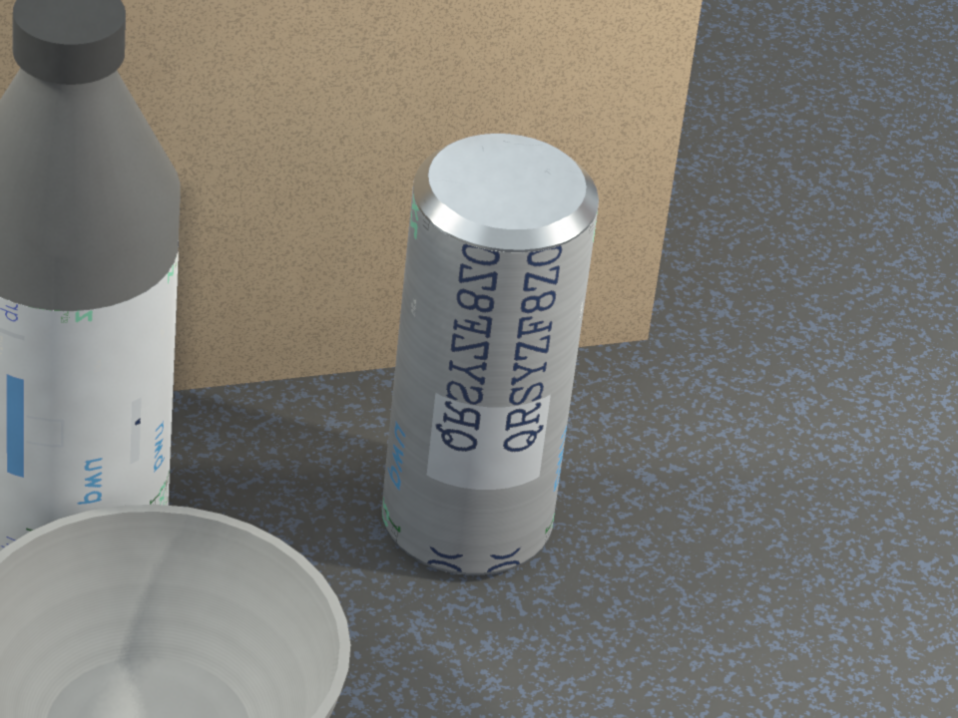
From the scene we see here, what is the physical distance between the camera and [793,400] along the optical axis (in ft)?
3.55

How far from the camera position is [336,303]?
105.3cm

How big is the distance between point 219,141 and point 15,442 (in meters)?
0.12

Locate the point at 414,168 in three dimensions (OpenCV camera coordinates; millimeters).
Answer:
(-20, -59, 1025)

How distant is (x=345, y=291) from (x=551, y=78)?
0.321 ft

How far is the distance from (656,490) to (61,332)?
8.75 inches

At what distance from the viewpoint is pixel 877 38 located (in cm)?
125.0

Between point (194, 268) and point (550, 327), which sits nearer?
point (550, 327)

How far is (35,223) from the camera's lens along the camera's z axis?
2.923ft

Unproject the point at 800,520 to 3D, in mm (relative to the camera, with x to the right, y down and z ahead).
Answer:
(101, 51, 1039)

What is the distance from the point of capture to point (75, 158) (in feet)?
2.91

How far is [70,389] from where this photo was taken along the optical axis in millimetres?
923

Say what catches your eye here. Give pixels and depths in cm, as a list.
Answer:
- can (486,351): 94.3 cm

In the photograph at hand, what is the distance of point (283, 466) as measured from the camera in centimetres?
103.6

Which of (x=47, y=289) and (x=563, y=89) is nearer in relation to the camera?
(x=47, y=289)

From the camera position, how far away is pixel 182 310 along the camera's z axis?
1.04 meters

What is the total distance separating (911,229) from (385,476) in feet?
0.82

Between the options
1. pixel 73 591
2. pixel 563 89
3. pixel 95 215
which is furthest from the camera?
pixel 563 89
